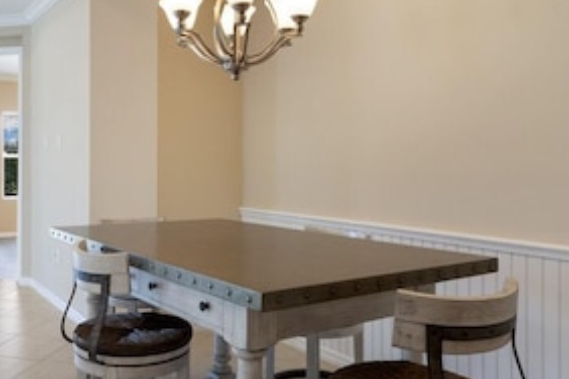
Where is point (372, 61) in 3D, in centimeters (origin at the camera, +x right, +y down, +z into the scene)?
(48, -75, 309)

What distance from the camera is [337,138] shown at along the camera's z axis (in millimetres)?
3310

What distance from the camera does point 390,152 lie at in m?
3.02

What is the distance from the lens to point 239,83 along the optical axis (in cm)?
399

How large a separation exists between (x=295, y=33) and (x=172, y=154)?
1767mm

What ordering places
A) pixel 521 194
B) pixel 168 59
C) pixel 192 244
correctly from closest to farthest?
1. pixel 192 244
2. pixel 521 194
3. pixel 168 59

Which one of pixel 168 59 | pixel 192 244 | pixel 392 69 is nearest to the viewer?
pixel 192 244

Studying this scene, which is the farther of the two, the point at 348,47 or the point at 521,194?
the point at 348,47

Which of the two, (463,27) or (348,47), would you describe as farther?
(348,47)

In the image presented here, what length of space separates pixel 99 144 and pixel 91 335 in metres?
2.10

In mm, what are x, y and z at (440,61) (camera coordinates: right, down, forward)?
(759, -660, 2761)

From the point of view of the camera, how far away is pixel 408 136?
2.93 metres

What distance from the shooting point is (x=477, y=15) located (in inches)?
103

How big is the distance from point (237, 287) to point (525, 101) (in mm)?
1775

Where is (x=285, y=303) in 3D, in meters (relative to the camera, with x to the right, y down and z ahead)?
(-0.01, 0.27, 1.29)

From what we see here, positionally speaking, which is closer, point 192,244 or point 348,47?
point 192,244

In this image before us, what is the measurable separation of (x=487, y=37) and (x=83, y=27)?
8.89 ft

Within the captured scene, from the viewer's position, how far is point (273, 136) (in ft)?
12.3

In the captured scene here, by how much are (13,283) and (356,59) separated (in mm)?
4201

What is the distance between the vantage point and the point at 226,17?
211 cm

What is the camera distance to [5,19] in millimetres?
4875

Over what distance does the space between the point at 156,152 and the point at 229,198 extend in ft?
2.35

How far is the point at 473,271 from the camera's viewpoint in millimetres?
1764
